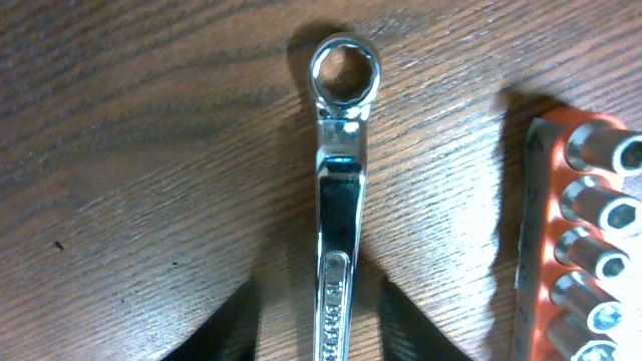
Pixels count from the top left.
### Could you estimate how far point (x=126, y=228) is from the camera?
About 9 cm.

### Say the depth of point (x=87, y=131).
About 8 cm.

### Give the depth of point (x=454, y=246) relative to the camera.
About 9 cm.

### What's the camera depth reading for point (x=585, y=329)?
About 8 cm.

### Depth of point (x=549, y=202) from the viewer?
About 8 cm.

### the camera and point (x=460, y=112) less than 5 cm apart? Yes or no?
No.

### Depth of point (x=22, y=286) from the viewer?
About 10 cm.

